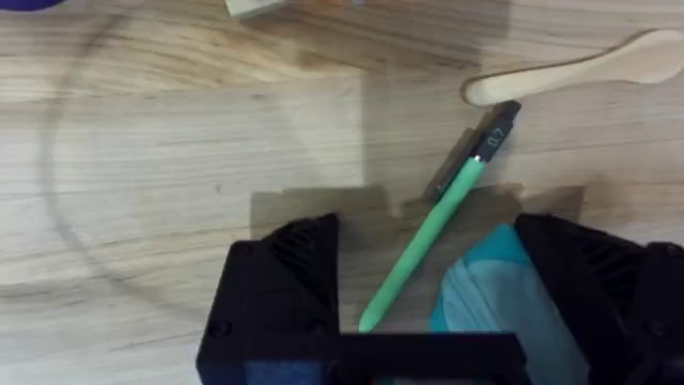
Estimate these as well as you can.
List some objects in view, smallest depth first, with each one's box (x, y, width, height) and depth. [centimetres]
green pen: [359, 101, 161, 232], 19.2 cm
wooden spoon: [464, 30, 220, 76], 19.2 cm

